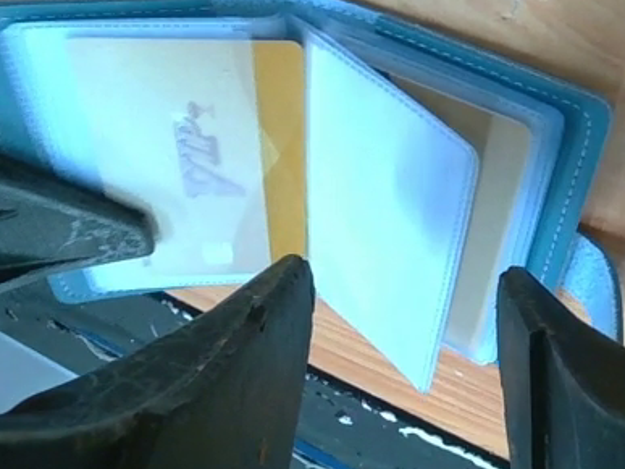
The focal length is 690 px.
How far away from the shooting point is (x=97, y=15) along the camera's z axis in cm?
16.5

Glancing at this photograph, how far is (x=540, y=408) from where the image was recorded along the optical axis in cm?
7.5

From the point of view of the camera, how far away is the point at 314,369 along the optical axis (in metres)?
0.294

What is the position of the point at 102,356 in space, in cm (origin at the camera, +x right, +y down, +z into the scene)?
(-10.7, 6.3, 39.1)

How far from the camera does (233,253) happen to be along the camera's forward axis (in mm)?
217

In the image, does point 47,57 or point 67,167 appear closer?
point 47,57

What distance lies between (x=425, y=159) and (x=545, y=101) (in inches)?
1.15

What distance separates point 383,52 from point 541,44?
3.6 centimetres

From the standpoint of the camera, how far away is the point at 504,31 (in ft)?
0.470

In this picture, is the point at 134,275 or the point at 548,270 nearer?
the point at 548,270

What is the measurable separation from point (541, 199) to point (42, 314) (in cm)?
32.5

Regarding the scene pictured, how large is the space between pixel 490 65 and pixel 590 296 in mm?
68

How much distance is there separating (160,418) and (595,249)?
12.6cm

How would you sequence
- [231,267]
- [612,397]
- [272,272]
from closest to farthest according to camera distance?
[612,397], [272,272], [231,267]

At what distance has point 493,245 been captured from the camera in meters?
0.161

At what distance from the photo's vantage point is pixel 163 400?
3.14 inches

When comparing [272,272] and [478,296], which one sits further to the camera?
[478,296]

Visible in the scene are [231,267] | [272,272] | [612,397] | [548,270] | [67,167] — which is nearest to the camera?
[612,397]

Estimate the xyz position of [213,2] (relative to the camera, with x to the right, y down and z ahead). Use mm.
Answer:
(-23, -55, 168)

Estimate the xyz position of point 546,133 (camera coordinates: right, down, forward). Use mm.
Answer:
(49, -21, 138)

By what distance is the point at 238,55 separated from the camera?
16.9 cm

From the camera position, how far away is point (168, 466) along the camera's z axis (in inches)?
2.86
